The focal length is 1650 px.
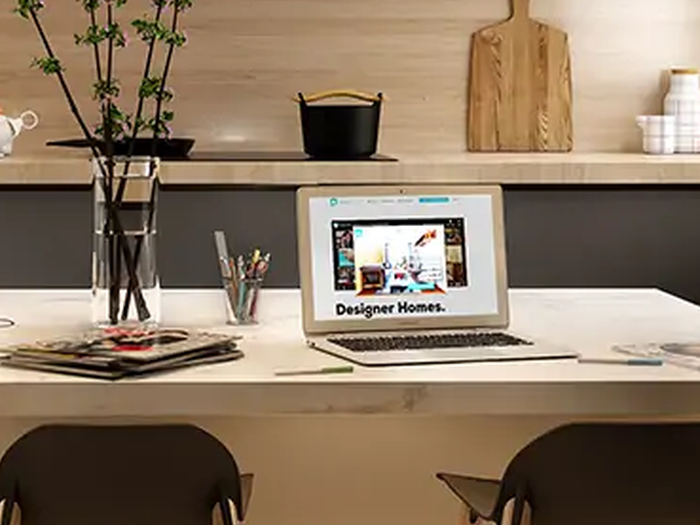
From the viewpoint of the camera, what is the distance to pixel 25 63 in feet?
15.2

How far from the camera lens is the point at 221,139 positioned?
471cm

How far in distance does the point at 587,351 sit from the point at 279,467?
1.63 feet

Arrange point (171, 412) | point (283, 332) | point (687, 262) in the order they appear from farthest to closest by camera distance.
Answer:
1. point (687, 262)
2. point (283, 332)
3. point (171, 412)

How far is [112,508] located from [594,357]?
2.43 ft

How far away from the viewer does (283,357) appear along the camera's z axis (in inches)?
93.0

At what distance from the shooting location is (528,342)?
2.50m

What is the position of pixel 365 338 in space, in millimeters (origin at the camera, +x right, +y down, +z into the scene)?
(22, 114, 2504)

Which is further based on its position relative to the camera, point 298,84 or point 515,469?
point 298,84

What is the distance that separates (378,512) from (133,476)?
1.99ft

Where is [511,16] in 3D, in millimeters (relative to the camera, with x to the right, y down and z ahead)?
(458, -707, 4811)

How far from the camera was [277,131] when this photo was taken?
187 inches

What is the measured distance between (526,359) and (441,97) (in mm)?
2521

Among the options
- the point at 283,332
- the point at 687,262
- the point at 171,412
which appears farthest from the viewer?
the point at 687,262

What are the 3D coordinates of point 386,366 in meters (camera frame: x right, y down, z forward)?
(0.05, 0.14, 2.28)

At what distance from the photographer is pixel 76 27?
4.63m

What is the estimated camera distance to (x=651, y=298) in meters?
3.09

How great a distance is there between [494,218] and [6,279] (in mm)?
1762

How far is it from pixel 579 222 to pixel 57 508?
7.86 feet

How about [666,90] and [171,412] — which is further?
[666,90]

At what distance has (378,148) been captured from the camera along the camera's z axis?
4812 mm

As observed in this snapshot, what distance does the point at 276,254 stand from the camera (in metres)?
4.13

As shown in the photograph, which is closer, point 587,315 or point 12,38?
point 587,315
